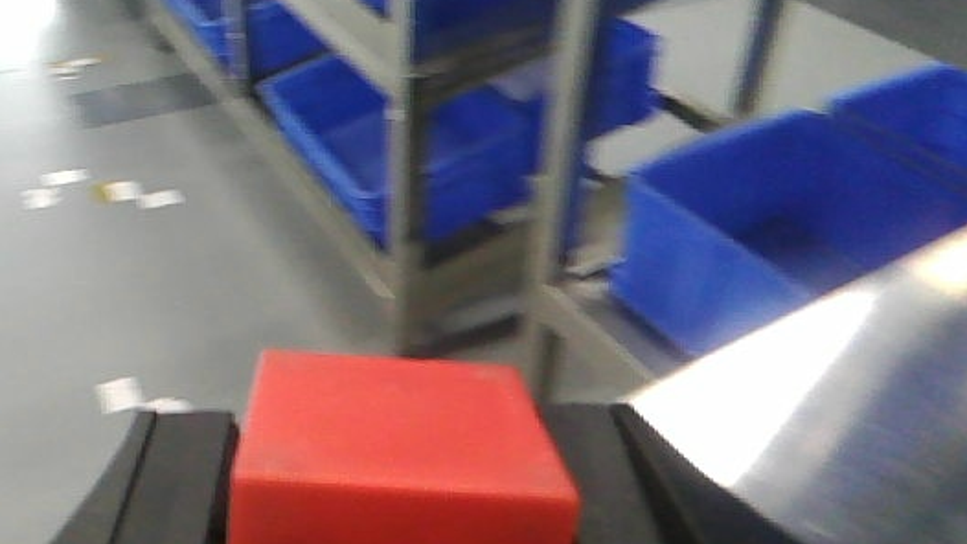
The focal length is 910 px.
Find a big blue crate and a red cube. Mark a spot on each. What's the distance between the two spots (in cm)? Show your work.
Big blue crate: at (762, 215), depth ≈ 114.4 cm
Red cube: at (403, 500), depth ≈ 8.6 cm
Offset in the image plane ≈ 47.7 cm
Depth offset = 114.4 - 8.6 = 105.8 cm
Total distance = √(offset in the image plane² + depth offset²) = √(47.7² + 105.8²) = 116.1 cm
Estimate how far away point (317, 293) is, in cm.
163.5
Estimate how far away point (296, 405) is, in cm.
10.0
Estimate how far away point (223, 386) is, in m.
1.445
